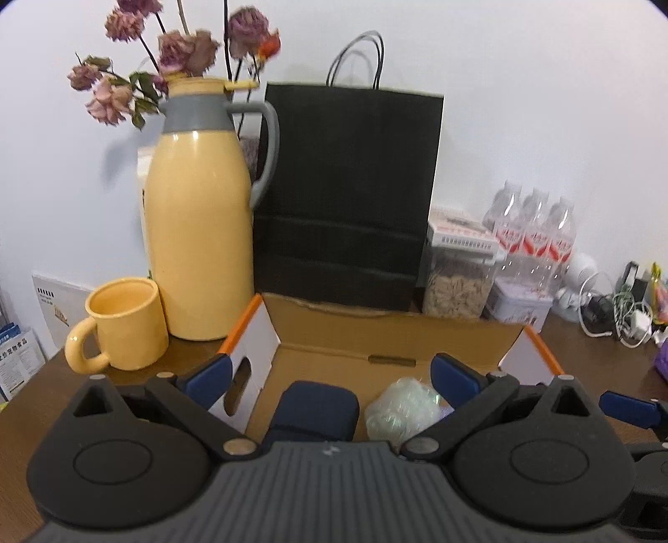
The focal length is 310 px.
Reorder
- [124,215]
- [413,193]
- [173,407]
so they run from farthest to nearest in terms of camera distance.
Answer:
[124,215] → [413,193] → [173,407]

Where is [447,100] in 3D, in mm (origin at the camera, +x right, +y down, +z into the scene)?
(195, -301, 440)

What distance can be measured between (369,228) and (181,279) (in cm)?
26.1

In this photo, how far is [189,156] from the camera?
29.1cm

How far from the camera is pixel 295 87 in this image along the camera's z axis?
1.250 feet

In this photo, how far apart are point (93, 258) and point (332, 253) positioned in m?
0.679

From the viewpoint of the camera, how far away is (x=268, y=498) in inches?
1.72

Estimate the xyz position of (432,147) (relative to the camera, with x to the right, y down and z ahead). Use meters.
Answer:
(0.132, -0.174, 0.373)

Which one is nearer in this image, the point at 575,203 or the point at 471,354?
the point at 471,354

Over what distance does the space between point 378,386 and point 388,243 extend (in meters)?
0.206

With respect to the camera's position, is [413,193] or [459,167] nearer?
[413,193]

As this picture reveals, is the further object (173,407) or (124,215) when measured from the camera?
(124,215)

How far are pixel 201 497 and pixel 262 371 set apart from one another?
283 millimetres

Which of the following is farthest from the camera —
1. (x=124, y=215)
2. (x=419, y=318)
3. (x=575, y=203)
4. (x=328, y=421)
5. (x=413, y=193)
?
(x=124, y=215)

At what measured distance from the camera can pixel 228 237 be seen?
0.340m

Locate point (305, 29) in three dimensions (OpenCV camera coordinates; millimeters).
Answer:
(-46, -432, 413)

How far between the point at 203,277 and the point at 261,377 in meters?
0.131

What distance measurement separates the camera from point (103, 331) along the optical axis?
10.50 inches

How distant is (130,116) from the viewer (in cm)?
33.7

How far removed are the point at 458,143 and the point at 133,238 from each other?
71.6cm

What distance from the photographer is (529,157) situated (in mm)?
454

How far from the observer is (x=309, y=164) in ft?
1.380

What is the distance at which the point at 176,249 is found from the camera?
31.7 cm
